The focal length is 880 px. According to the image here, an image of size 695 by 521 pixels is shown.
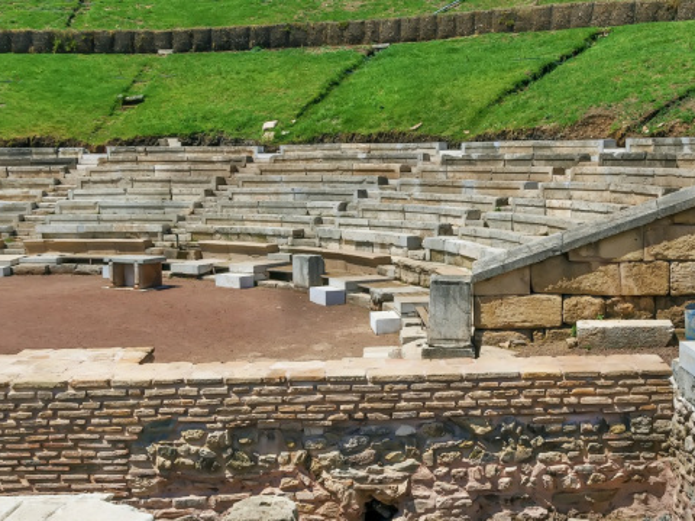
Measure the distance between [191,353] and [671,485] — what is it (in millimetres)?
5947

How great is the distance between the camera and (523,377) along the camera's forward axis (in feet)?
27.4

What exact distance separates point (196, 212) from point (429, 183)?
223 inches

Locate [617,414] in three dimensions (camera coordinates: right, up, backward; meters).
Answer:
(2.58, -1.47, -8.45)

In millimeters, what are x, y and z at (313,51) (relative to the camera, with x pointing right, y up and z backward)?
(-1258, 7724, -32417)

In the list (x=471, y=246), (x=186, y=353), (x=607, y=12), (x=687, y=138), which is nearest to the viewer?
(x=186, y=353)

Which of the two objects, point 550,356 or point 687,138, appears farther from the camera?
point 687,138

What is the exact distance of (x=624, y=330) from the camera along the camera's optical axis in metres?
9.75

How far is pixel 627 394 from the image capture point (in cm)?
842

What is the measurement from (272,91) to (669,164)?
15930 millimetres

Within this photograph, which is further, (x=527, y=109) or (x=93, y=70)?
(x=93, y=70)

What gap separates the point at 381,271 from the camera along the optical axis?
15.9 metres

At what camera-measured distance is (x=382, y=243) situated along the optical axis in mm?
16692

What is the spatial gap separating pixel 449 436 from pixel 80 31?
30.0 m

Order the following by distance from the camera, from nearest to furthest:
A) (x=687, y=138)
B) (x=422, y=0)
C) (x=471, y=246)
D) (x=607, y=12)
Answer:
1. (x=471, y=246)
2. (x=687, y=138)
3. (x=607, y=12)
4. (x=422, y=0)

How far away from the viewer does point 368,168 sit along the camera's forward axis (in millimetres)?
20595

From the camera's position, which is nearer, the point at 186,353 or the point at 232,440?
the point at 232,440

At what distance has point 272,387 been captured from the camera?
832 centimetres

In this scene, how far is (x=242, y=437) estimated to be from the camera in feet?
27.5

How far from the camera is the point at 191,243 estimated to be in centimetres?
1925

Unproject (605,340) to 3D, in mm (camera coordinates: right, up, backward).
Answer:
(2850, -887, -9764)

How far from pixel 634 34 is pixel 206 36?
15883 millimetres

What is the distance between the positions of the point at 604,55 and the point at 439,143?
6718mm
